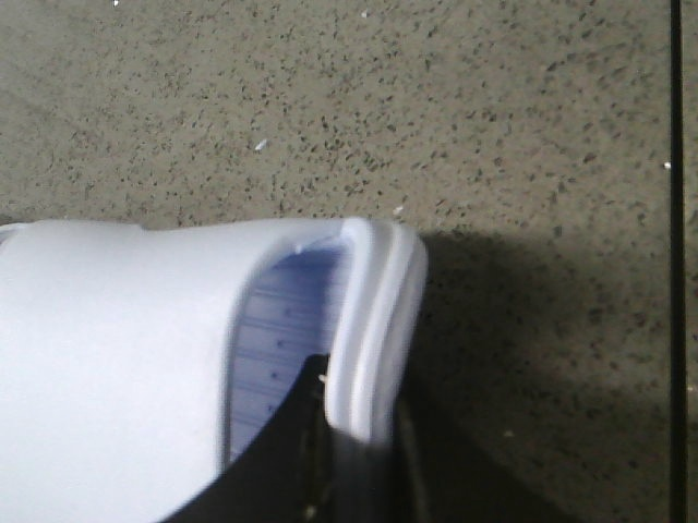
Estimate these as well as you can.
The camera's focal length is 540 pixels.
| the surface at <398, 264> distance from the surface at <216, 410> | 3 in. |
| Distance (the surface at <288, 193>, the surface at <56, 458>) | 5 in. |
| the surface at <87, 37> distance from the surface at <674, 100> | 15 in. |
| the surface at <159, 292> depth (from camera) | 7 in. |
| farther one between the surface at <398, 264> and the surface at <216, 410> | The surface at <216, 410>. |
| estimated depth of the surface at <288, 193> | 8 in. |
